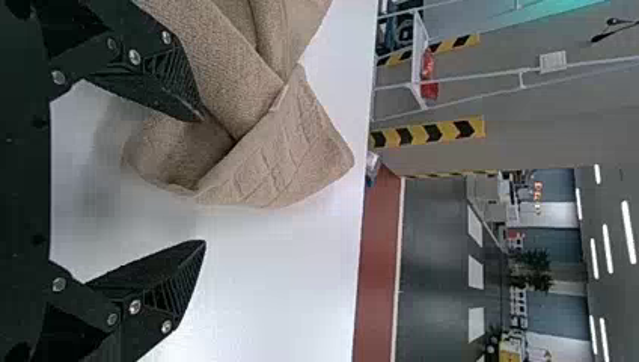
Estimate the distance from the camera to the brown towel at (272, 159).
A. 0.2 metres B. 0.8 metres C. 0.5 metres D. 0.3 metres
D
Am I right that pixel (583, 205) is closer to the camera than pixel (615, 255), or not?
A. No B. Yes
A
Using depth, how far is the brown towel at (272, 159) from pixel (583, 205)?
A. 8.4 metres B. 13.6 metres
B
